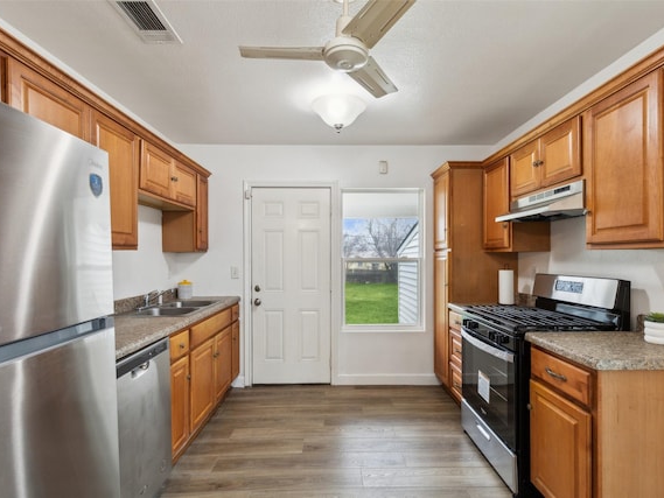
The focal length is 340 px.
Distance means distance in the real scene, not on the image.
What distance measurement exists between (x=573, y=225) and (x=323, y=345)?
2469 millimetres

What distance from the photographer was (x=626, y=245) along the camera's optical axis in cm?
167

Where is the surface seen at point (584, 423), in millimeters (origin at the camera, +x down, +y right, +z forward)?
(768, 1107, 1483)

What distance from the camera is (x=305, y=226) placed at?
143 inches

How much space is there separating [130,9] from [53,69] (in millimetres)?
440

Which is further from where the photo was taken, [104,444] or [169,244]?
[169,244]

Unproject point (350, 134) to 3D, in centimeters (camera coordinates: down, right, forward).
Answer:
(-110, 18, 330)

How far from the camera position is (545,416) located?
1.73 meters

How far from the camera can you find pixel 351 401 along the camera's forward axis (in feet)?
10.4

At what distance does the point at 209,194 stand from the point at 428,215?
7.59 feet

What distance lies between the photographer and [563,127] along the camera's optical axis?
2.07 meters

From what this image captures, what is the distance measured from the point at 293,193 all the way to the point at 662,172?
285 centimetres

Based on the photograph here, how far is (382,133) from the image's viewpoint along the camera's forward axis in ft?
10.6

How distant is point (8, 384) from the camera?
851 millimetres

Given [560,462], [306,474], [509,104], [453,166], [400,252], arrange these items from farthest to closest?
[400,252] > [453,166] > [509,104] > [306,474] > [560,462]

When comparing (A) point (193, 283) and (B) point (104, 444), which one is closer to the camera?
(B) point (104, 444)

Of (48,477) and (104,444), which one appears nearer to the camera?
(48,477)

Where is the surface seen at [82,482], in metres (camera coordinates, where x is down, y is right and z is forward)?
(0.72, -0.77, 1.08)

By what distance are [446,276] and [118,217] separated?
259 centimetres

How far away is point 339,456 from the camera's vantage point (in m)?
2.34

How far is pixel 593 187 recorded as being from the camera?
72.7 inches

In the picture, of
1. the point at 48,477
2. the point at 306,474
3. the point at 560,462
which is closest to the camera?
the point at 48,477

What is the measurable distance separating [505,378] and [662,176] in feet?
4.18
